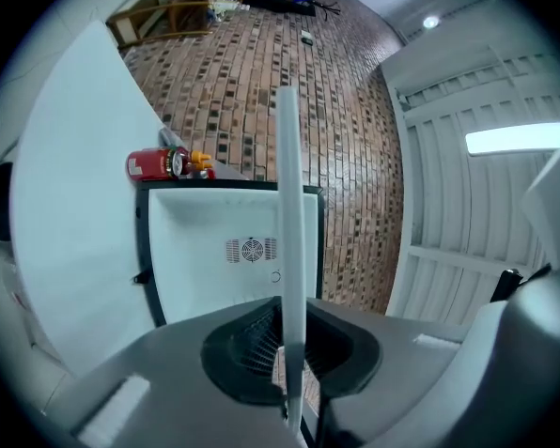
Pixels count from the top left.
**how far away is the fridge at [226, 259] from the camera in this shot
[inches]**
~20in.

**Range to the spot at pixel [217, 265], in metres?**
~0.48m.

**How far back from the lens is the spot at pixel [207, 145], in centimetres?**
~58cm.

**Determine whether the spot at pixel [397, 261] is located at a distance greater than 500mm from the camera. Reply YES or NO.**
YES.

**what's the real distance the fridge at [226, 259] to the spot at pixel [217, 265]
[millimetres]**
~40mm.

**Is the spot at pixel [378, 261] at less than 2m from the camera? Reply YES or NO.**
YES.

